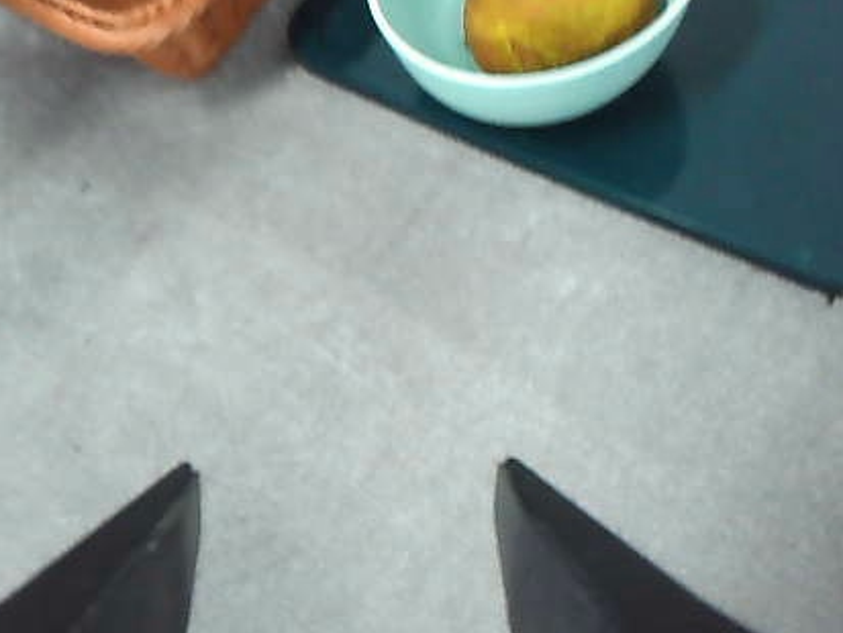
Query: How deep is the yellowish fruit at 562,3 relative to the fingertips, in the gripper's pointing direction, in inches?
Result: 10 inches.
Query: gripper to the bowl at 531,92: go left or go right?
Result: Right.
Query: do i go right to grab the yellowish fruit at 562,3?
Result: Yes.
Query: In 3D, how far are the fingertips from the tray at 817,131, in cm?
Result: 28 centimetres.
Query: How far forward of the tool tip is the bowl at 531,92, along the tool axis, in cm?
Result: 22 centimetres.
